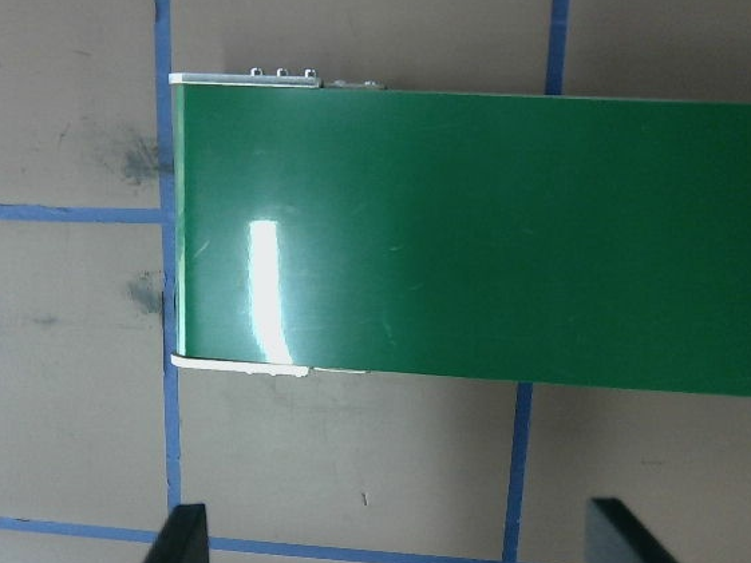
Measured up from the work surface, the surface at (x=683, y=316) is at 2.6 in.
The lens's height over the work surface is 15.7 in.
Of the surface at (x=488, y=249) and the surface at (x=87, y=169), the surface at (x=488, y=249) is higher.
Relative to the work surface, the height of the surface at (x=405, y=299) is 2.7 in.
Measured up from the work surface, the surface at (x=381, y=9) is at 0.0 in.
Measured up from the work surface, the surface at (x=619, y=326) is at 2.7 in.
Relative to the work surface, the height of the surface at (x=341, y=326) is 2.7 in.
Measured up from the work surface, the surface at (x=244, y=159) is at 2.7 in.
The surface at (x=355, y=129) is 2.7 in above the work surface.
